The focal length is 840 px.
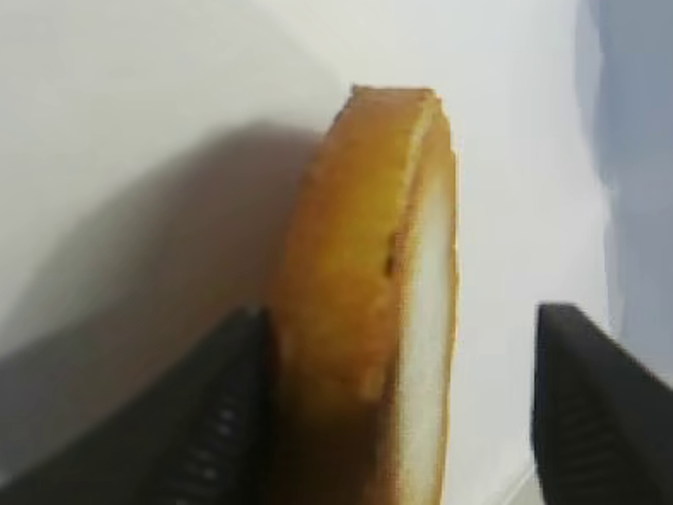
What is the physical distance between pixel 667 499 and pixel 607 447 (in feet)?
0.06

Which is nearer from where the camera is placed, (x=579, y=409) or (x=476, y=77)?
(x=579, y=409)

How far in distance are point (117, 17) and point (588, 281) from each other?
0.20m

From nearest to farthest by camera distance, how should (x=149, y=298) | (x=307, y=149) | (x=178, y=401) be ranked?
(x=178, y=401), (x=149, y=298), (x=307, y=149)

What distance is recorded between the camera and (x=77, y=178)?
0.14 meters

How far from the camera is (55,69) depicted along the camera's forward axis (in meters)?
0.13

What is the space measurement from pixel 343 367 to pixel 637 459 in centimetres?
4.1

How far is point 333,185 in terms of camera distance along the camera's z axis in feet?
0.38

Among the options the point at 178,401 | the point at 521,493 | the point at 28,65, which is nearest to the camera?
the point at 178,401

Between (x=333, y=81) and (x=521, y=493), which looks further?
(x=521, y=493)

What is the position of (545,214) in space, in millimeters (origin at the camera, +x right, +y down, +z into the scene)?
(66, -12, 259)

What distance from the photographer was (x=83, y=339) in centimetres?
14.3

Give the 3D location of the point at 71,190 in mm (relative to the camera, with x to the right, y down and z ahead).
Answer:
(-42, -10, 137)

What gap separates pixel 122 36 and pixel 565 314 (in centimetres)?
8.4

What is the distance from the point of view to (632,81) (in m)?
0.28

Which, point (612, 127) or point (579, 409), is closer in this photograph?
point (579, 409)

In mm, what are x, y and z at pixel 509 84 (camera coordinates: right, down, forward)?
(49, -47, 232)

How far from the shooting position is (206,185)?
0.16 m

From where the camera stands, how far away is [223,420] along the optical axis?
0.310 feet

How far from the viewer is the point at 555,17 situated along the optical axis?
0.25 metres

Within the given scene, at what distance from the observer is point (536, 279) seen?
260 millimetres

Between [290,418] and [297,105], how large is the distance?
3.11 inches

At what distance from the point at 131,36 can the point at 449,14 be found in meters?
0.09
